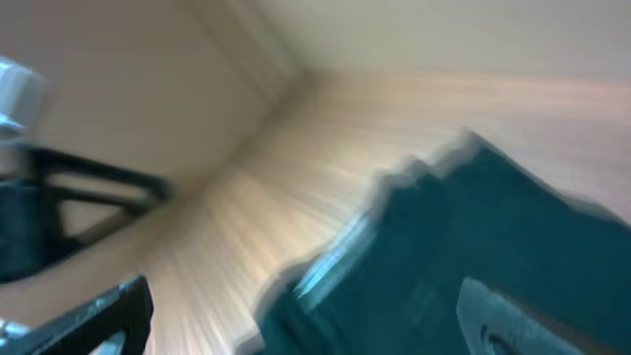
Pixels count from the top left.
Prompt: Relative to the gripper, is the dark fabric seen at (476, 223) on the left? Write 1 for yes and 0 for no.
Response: 0

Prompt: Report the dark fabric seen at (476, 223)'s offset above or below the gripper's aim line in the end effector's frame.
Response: Down: 0.090 m.

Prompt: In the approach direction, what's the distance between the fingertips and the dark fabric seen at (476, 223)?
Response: 0.178 m.

